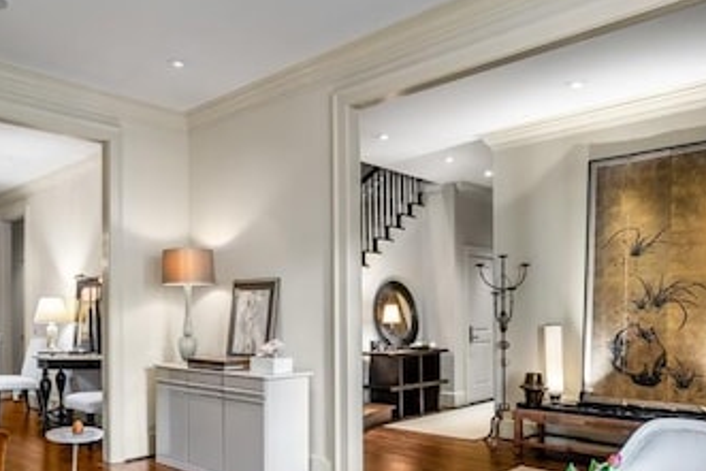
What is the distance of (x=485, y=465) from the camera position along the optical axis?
5025mm

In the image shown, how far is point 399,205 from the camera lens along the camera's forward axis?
28.3ft

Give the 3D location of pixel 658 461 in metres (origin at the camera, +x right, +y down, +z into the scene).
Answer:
(1.24, 0.94, 2.61)

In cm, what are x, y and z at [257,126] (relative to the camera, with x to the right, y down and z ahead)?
(-78, -83, 497)

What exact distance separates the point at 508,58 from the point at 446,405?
18.5 ft

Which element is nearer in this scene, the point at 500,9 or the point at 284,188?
the point at 500,9

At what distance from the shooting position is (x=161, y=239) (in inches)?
205

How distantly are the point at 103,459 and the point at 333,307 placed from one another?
2.34 m

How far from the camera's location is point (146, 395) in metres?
4.95

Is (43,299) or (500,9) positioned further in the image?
(43,299)

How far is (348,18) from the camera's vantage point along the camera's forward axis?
3976mm

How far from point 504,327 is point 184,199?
131 inches

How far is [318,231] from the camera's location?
176 inches

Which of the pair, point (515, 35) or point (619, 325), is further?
point (619, 325)

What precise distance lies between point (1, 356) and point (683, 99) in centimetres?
872

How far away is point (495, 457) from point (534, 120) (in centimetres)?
308

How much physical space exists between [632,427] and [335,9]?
3.71 metres

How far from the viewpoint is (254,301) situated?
482 cm

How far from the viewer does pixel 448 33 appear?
389 centimetres

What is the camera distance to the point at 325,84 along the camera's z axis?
4531mm

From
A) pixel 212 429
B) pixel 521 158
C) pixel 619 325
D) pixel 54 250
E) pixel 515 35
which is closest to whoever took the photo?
pixel 515 35

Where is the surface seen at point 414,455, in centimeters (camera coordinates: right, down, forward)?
(53, 194, 535)

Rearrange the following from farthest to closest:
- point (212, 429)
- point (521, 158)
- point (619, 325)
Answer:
point (521, 158)
point (619, 325)
point (212, 429)
